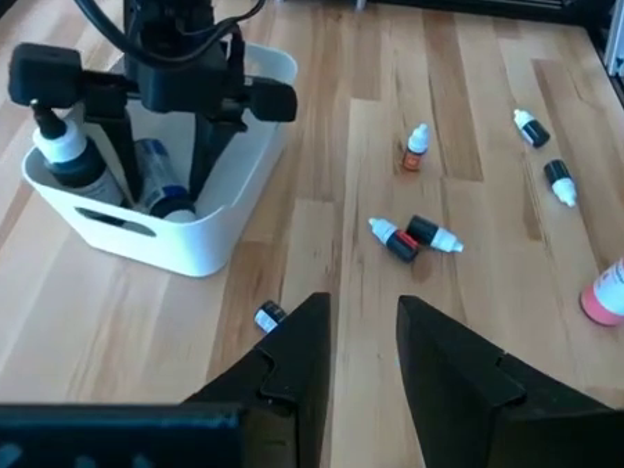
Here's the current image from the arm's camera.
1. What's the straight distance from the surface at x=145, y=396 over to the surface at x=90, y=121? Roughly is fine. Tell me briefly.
Estimated: 19 centimetres.
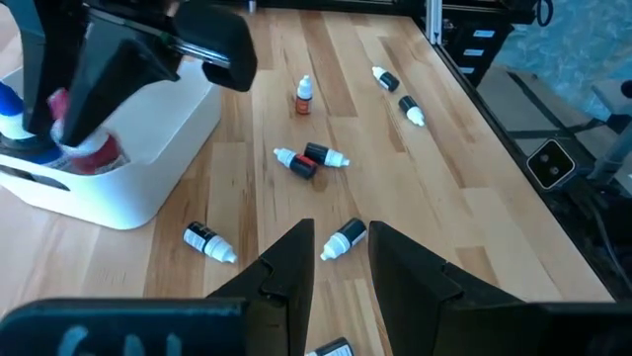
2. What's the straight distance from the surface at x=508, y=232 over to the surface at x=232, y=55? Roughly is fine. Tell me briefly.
Estimated: 32 centimetres.
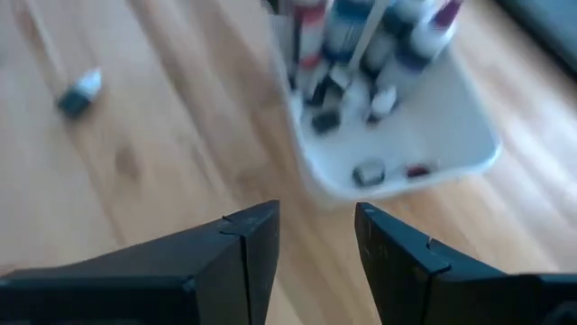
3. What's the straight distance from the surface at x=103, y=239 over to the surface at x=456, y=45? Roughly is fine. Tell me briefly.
Estimated: 41 centimetres.
